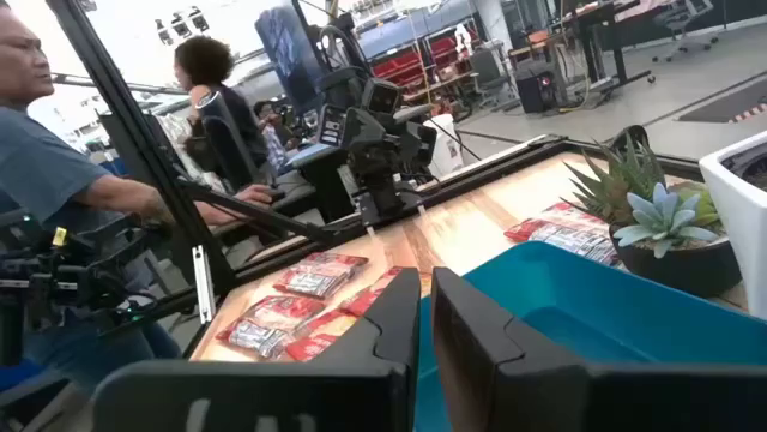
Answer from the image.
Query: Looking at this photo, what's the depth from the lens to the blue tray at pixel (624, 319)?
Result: about 302 mm
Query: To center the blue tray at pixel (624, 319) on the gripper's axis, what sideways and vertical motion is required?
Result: 177 mm to the right; 126 mm down
